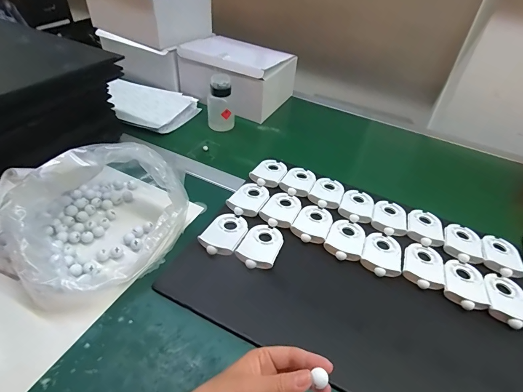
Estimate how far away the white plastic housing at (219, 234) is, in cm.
51.0
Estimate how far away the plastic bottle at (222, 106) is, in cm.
72.1
